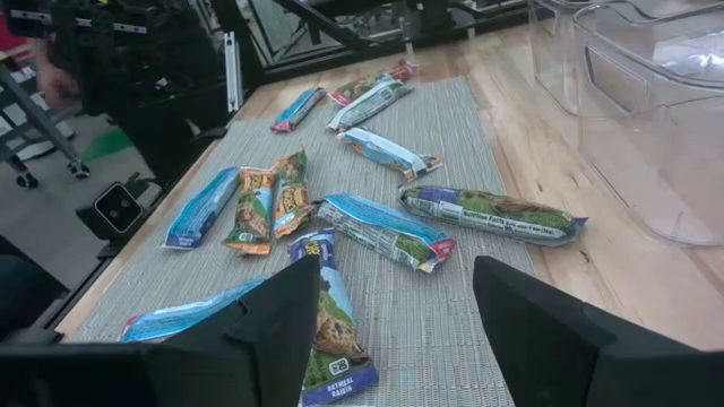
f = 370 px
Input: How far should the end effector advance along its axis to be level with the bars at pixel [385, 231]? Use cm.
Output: 15.8 cm more.
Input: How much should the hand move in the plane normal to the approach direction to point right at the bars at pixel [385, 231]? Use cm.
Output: Move 0.7 cm to the right and 6.0 cm down.
